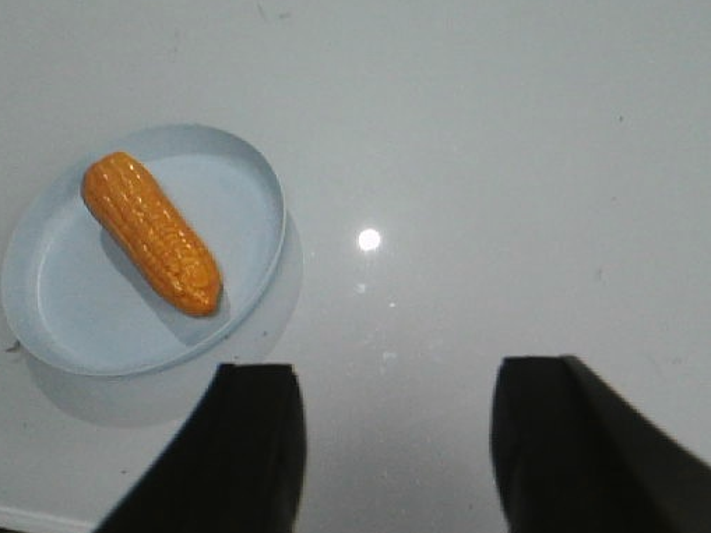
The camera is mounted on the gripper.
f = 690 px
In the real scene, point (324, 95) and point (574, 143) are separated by 0.184 meters, point to point.
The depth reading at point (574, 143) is 0.445 meters.
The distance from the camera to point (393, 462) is 0.366 meters.
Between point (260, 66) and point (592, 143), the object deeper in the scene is point (260, 66).
